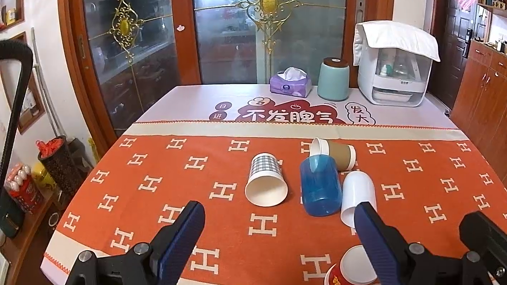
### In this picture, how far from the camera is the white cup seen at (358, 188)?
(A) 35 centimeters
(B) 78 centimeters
A

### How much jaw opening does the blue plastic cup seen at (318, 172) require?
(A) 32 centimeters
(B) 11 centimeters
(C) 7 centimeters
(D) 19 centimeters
C

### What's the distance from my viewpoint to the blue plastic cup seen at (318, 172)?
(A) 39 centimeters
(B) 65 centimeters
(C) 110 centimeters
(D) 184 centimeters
A

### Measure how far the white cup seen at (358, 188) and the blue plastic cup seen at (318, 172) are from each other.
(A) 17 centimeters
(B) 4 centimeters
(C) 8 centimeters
C

